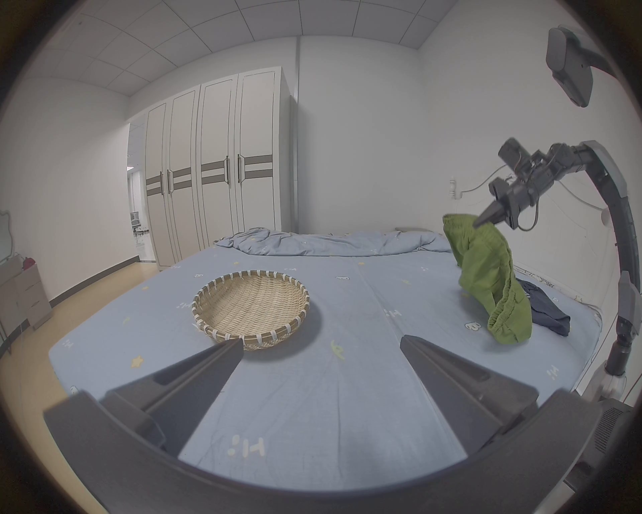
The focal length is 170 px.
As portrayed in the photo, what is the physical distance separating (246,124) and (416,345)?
170.8 cm

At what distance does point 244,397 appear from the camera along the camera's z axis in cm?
22.1

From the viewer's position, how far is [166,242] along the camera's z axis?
4.843 ft

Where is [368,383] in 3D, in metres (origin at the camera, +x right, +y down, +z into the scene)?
(0.082, 0.220, 0.254)

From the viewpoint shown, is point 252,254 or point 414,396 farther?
point 252,254

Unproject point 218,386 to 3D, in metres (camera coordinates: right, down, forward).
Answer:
(-0.050, 0.063, 0.064)

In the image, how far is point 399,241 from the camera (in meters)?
1.015

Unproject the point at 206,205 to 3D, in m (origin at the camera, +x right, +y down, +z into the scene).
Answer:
(-1.048, -0.466, 1.365)

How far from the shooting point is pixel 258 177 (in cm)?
130.6

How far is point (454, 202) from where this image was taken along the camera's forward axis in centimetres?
126.2

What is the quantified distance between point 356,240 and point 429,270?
0.459 m

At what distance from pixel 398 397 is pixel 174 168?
2132 millimetres

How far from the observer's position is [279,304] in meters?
0.475

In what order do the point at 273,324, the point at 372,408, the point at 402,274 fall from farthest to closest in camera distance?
the point at 402,274 → the point at 273,324 → the point at 372,408

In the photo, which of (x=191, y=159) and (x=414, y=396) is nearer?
(x=414, y=396)

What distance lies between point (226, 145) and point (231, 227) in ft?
2.358

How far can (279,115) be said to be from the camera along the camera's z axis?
114.3 cm

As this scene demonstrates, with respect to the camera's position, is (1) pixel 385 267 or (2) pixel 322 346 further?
(1) pixel 385 267

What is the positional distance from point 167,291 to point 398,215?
210.7 cm

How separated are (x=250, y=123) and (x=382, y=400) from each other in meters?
1.759

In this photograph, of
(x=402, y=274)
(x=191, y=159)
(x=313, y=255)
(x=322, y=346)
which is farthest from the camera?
(x=191, y=159)

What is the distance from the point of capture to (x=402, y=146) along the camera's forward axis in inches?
64.11

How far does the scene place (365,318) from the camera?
42.8 centimetres
